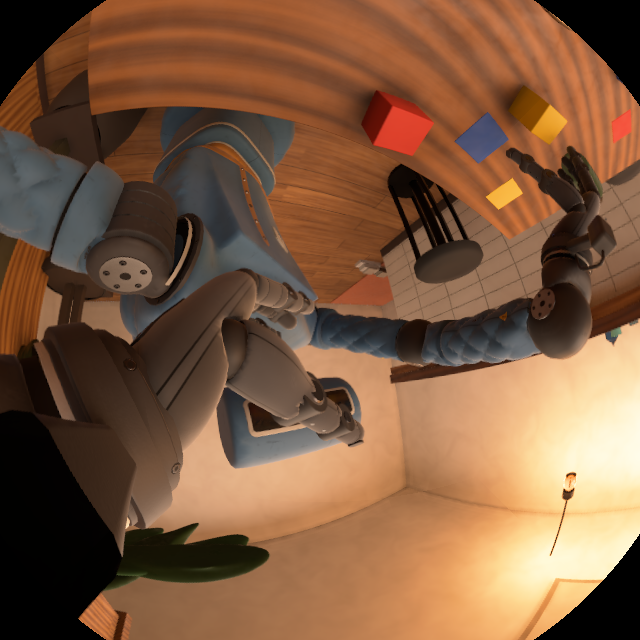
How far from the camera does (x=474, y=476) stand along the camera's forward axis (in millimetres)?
1942

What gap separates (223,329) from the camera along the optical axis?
81 mm

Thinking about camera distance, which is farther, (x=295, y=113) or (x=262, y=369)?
(x=295, y=113)

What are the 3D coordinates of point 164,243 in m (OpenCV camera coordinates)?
(-0.147, -0.072, 0.177)

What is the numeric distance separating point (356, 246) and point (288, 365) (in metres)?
1.982

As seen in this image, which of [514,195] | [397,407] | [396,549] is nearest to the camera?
[514,195]

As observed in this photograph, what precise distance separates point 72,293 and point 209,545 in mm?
1311

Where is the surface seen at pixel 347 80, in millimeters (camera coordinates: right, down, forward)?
(29, -252, 149)

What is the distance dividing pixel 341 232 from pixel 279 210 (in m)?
0.545

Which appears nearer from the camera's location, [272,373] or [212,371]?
[212,371]

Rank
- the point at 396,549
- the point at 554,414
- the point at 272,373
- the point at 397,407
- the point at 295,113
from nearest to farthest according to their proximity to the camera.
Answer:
the point at 272,373
the point at 295,113
the point at 554,414
the point at 396,549
the point at 397,407

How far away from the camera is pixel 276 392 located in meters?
0.091

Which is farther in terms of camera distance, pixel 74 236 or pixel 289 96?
pixel 289 96

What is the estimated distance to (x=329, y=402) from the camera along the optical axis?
0.119 metres

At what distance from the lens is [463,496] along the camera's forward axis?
78.43 inches

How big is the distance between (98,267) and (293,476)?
9.686 feet

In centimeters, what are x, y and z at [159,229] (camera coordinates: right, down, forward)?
(-15.2, -8.6, 17.1)

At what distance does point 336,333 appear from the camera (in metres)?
0.531

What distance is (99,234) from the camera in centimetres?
12.6

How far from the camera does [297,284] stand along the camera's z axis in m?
0.438

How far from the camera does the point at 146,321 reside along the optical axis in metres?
0.245

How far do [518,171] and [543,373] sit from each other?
2.282m

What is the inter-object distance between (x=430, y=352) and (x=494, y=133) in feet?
1.219
